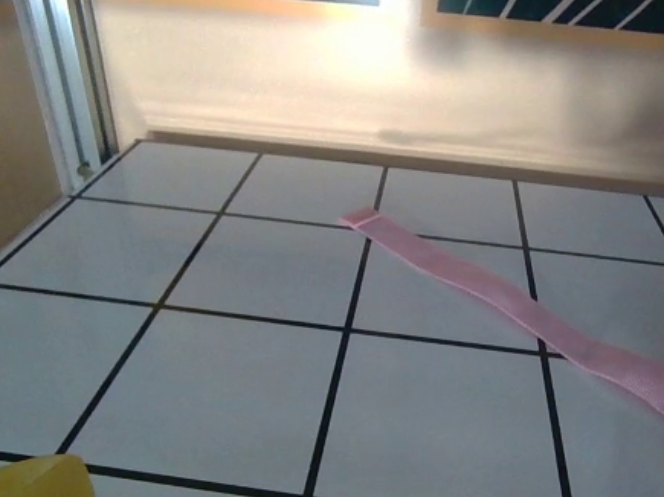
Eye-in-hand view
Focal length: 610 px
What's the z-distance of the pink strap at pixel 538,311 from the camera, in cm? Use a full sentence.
In camera coordinates, the pink strap at pixel 538,311 has a depth of 32.2 centimeters.
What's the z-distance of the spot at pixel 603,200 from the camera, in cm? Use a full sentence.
In camera coordinates, the spot at pixel 603,200 has a depth of 43.5 centimeters.
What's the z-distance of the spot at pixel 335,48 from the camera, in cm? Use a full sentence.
In camera coordinates, the spot at pixel 335,48 has a depth of 46.0 centimeters.
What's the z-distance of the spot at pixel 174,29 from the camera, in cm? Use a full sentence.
In camera coordinates, the spot at pixel 174,29 has a depth of 47.6 centimeters.
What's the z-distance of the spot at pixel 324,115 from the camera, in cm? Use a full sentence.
In camera coordinates, the spot at pixel 324,115 has a depth of 48.7 centimeters.
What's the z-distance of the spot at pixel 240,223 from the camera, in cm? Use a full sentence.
In camera coordinates, the spot at pixel 240,223 has a depth of 39.6 centimeters.
